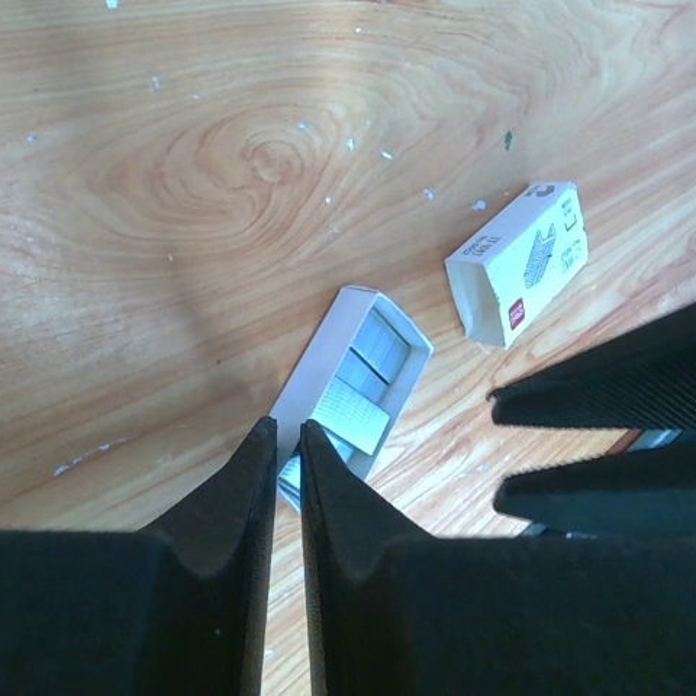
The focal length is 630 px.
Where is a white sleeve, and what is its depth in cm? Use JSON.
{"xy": [521, 261], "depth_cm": 19.3}
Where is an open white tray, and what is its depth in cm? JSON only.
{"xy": [315, 363], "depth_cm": 16.0}
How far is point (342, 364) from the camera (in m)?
0.162
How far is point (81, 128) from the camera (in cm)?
11.9
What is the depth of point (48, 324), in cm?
12.1
